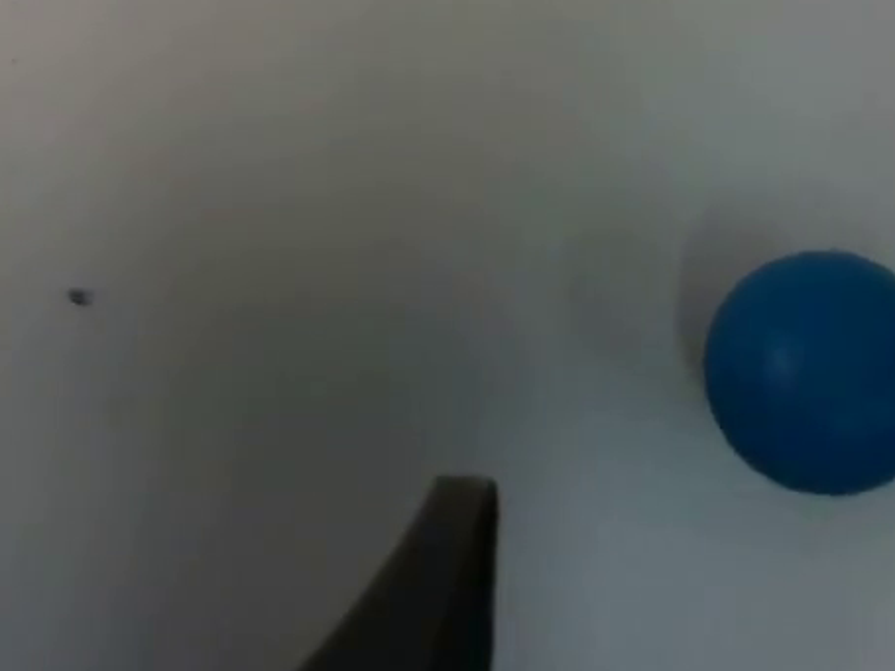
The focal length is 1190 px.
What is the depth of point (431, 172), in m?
0.229
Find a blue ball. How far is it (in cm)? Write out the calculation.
Pixel: (825, 355)
Endpoints: (827, 252), (827, 494)
Span in the image = 494 - 252 = 242 px
Real span ≈ 4.2 cm
Distance = focal length * real span / span in the image = 1190 * 4.2 / 242 = 20.7 cm
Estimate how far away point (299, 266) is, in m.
0.230
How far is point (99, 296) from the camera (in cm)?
22.9
